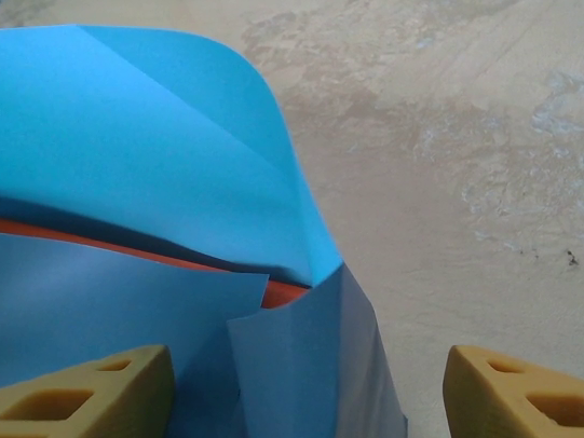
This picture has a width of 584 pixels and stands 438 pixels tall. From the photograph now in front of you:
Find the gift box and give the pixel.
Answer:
[280, 293]

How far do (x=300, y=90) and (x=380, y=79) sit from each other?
0.067 metres

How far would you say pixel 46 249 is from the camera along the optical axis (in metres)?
0.122

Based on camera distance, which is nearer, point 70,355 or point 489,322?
point 70,355

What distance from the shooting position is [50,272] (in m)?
0.120

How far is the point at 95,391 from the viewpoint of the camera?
7.3cm

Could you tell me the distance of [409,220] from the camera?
26.7 cm

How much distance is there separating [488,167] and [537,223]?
0.157 ft

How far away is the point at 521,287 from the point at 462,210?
0.057 m

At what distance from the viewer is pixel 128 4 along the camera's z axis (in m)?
0.519

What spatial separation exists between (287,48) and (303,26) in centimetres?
3.0

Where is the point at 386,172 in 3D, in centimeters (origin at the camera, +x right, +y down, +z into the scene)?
(6.5, -3.2, 29.0)

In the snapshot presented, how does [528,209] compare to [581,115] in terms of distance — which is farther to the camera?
[581,115]

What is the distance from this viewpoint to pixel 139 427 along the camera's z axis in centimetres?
8.0

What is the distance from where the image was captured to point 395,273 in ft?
0.827

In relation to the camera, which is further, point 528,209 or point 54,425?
point 528,209

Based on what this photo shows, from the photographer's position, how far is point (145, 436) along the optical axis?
0.270ft

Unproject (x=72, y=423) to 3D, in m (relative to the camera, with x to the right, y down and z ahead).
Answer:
(-0.032, 0.030, 0.063)
